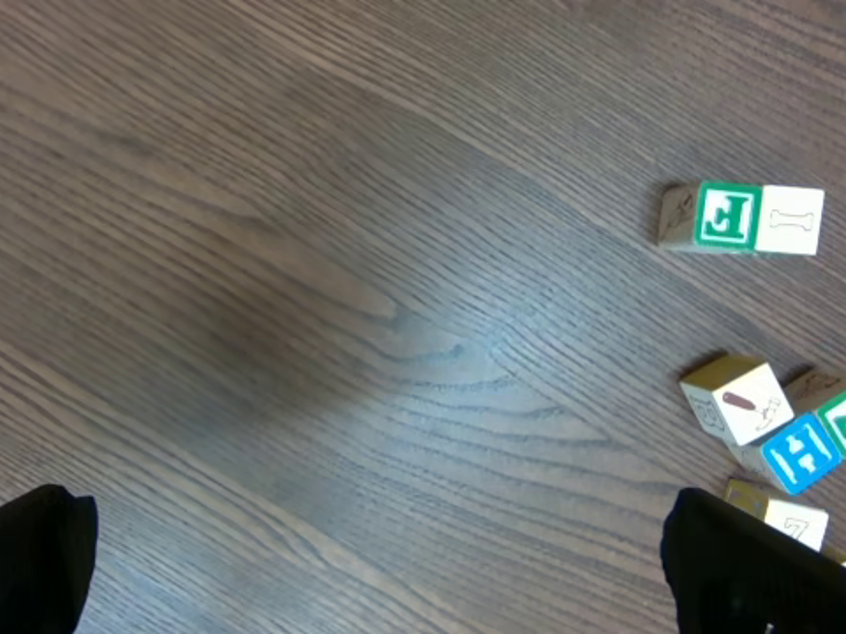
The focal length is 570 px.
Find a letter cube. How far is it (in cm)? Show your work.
Pixel: (721, 217)
Edges: (740, 250), (742, 185)
Size in pixels = sqrt((742 - 740)^2 + (250 - 185)^2) = 65 px
Actual size: about 3.0 cm
Depth = focal length * actual size / size in pixels = 570 * 3.0 / 65 = 26.3 cm
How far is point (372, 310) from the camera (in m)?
0.295
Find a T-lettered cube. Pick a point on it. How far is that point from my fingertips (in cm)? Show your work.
Where the fingertips would meet: pixel (353, 521), depth: about 9.5 cm
T-lettered cube: pixel (734, 390), depth: about 27.0 cm
Forward = object depth - fingertip depth = 27.0 - 9.5 = 17.5 cm
Right of the fingertips: about 17.9 cm
Down from the fingertips: about 0.0 cm
Total distance = sqrt(forward^2 + right^2 + down^2) = sqrt(17.5^2 + 17.9^2 + 0.0^2) = 25.0 cm
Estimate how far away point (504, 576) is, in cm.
30.5
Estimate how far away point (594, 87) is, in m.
0.291
